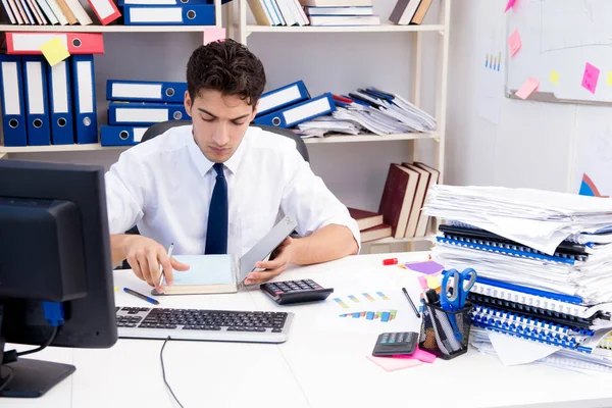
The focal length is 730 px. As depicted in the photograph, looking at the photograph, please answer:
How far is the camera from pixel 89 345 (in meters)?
1.13

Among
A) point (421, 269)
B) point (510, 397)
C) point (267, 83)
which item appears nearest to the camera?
point (510, 397)

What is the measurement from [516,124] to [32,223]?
7.01 ft

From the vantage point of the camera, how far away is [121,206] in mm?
1953

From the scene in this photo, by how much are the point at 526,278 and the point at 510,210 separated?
12 centimetres

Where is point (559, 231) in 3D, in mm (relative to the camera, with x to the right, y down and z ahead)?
(436, 46, 1249)

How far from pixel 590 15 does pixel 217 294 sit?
1.49 meters

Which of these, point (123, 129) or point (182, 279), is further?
point (123, 129)

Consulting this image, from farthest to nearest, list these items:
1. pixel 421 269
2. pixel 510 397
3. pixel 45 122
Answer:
1. pixel 45 122
2. pixel 421 269
3. pixel 510 397

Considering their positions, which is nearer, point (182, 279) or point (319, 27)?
point (182, 279)

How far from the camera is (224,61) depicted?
1.87 metres

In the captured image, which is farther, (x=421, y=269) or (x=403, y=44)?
(x=403, y=44)

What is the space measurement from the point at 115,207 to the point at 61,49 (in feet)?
3.01

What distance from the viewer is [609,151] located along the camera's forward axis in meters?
2.26

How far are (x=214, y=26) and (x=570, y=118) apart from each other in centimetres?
132

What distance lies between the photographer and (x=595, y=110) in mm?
2307

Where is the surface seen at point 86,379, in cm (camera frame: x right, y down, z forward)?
(-35, 28, 116)

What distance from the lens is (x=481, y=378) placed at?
117cm

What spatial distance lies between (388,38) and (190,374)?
238 centimetres

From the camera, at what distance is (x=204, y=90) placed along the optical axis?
6.07ft

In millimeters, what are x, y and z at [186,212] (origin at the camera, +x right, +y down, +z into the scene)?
(-337, 24, 2045)

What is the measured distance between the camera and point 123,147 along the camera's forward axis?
2.74 meters

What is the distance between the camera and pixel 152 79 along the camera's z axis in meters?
3.04
